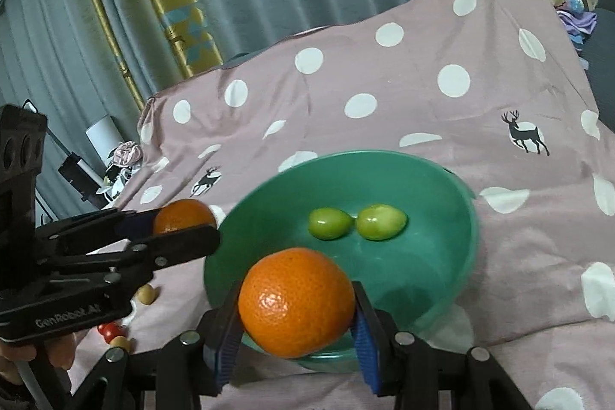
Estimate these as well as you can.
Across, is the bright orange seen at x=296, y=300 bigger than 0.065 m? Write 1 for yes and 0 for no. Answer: 0
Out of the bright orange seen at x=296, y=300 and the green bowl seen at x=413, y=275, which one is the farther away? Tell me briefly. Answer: It would be the green bowl.
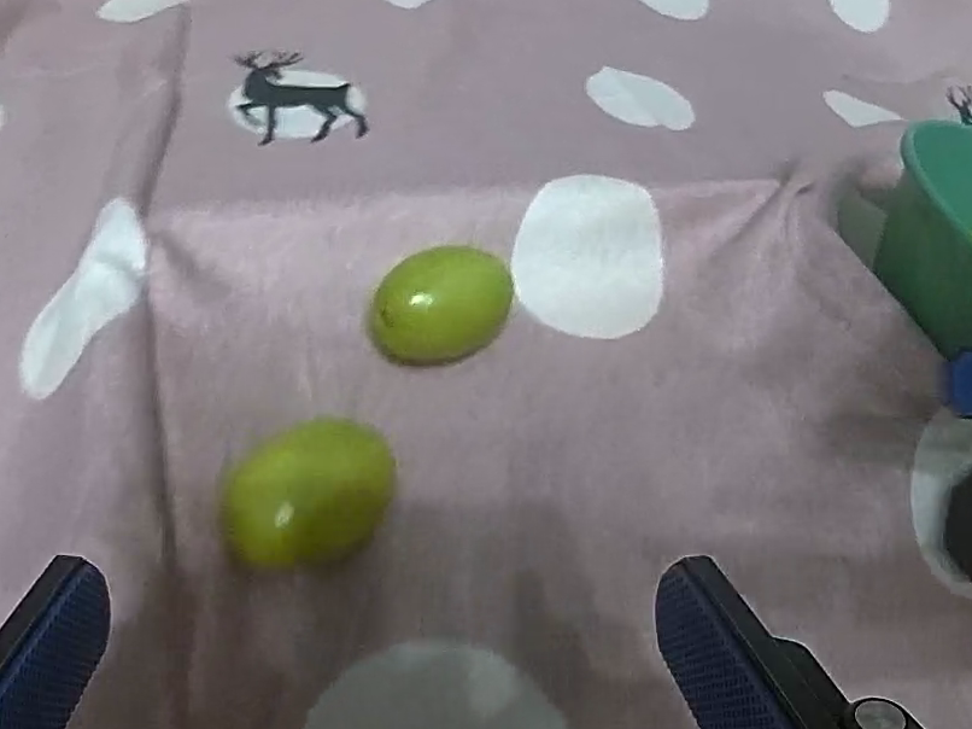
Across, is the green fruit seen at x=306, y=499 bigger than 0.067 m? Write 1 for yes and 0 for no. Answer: 0
